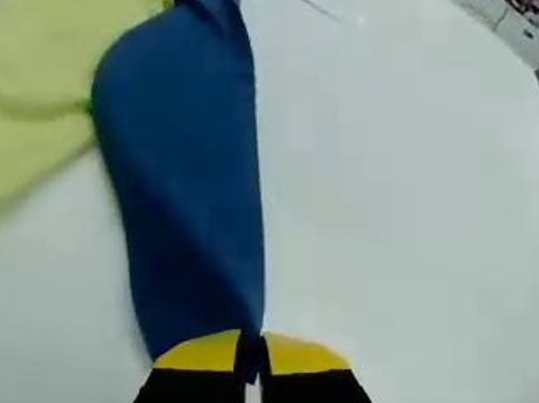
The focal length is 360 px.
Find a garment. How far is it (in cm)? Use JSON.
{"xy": [172, 86], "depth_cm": 25.6}
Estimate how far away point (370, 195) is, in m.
0.269
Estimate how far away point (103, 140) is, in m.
0.220
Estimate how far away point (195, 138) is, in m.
0.235
